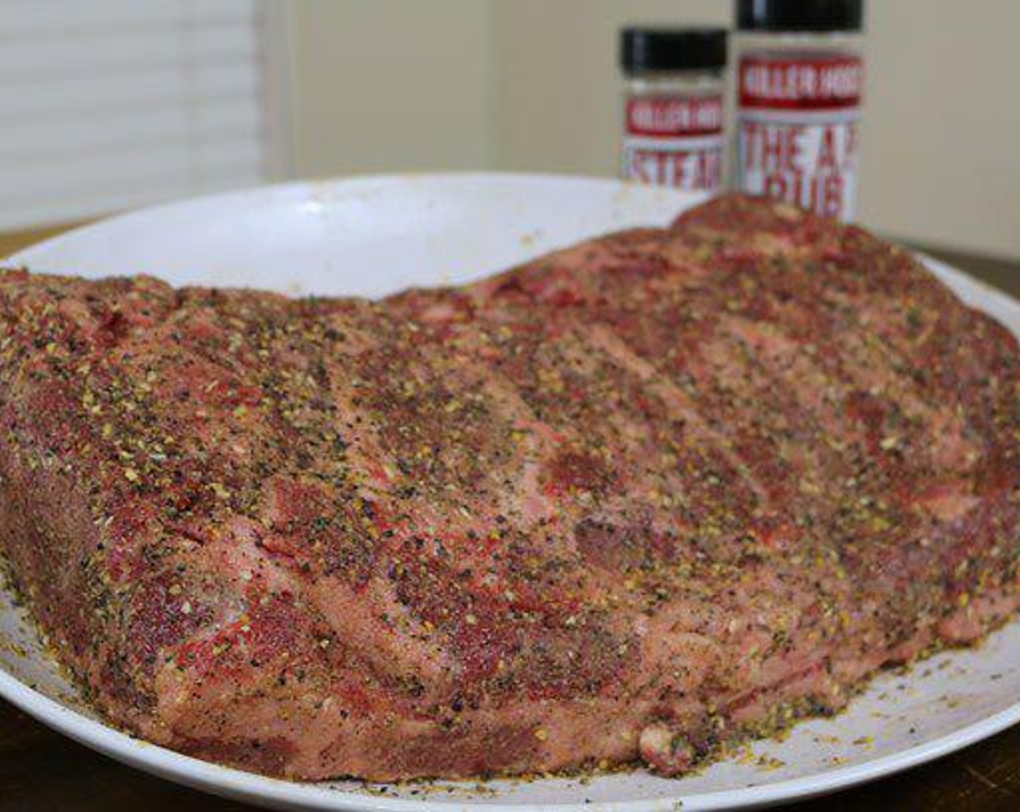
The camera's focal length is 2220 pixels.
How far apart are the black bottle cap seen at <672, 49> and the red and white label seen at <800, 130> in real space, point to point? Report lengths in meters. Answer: About 0.069 m.
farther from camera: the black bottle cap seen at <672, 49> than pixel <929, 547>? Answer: Yep.
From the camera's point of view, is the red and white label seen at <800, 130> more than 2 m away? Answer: Nope.
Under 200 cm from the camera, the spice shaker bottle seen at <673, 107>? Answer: Yep.
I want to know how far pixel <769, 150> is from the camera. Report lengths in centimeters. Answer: About 102.6 cm.
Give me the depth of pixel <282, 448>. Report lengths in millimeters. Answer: About 717 mm.
